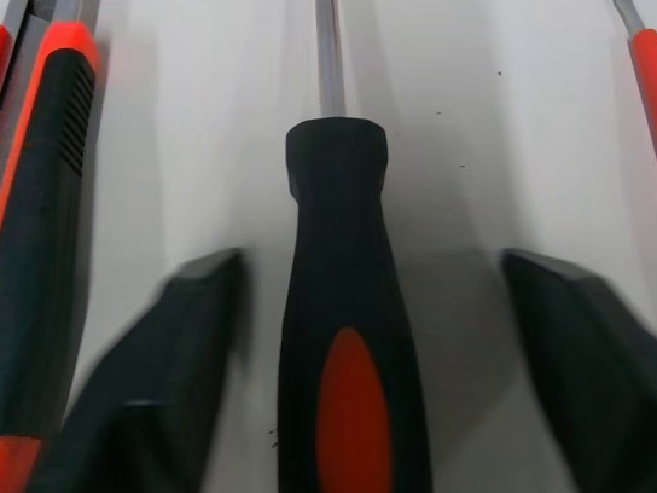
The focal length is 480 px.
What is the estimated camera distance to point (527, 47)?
0.129m

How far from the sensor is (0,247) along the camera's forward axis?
0.315 ft

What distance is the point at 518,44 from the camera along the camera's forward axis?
0.129m

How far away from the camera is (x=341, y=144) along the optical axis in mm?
99

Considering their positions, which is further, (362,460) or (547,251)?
(547,251)

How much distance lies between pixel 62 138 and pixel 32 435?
0.065 metres

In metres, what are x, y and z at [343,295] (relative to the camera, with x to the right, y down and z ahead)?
(0.003, 0.009, 0.083)

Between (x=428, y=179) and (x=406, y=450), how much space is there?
6.2 centimetres

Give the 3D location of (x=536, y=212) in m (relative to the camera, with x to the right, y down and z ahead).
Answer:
(0.048, -0.008, 0.109)

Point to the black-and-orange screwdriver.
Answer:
(348, 349)

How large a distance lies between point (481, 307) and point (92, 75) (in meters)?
0.116

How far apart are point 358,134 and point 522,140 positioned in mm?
45

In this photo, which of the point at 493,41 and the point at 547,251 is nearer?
the point at 547,251

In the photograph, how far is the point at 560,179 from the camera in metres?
0.111

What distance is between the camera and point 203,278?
3.23 inches

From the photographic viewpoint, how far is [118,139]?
122mm

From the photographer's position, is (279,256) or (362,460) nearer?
(362,460)

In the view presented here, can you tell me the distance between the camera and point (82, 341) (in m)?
0.100

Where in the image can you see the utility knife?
[15,264]
